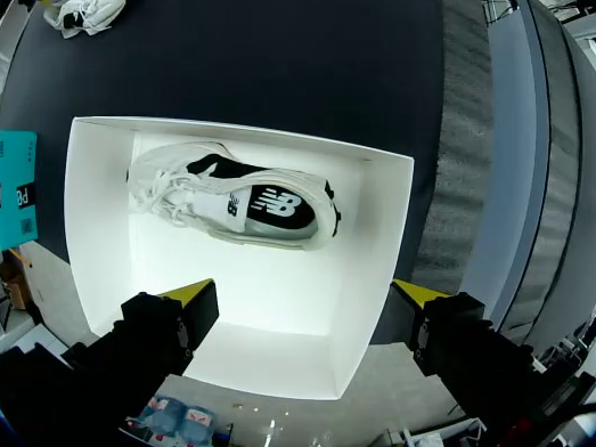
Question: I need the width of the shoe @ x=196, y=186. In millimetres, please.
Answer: 87 mm

